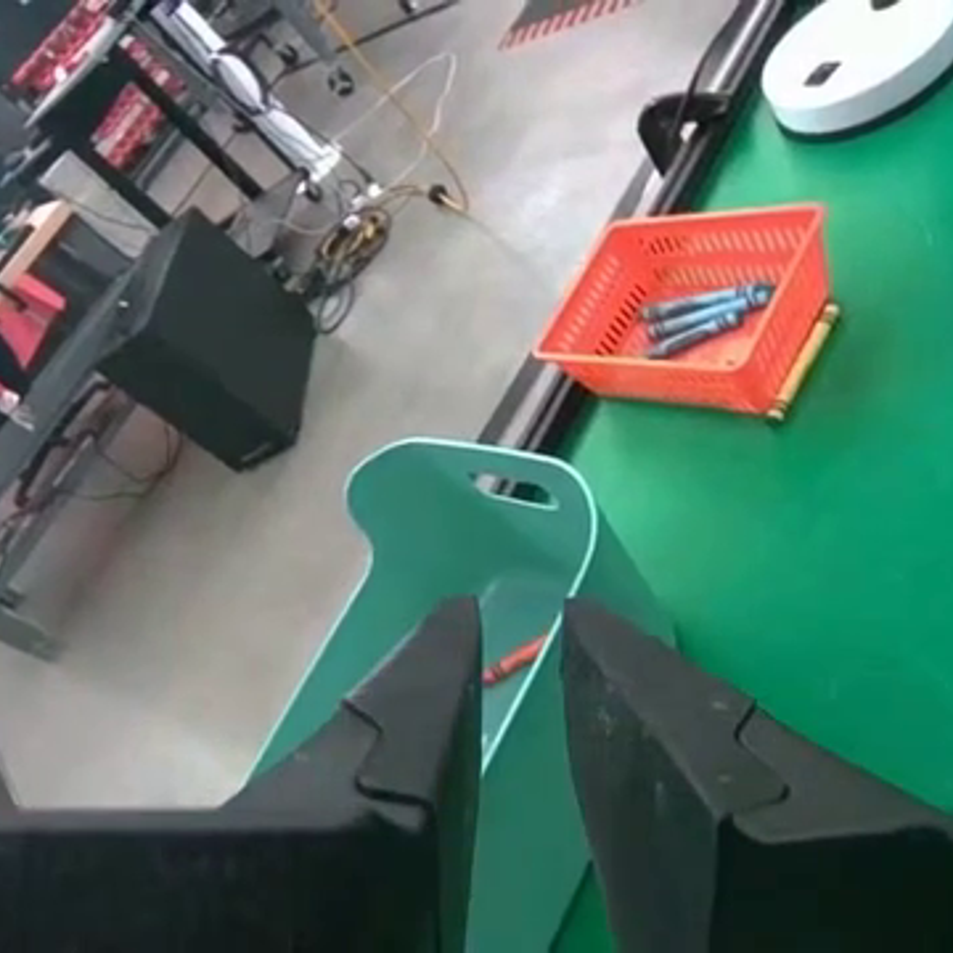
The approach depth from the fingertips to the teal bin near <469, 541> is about 35.7 centimetres.
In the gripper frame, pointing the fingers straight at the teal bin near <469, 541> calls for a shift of 0.3 centimetres to the right and 14.4 centimetres down.
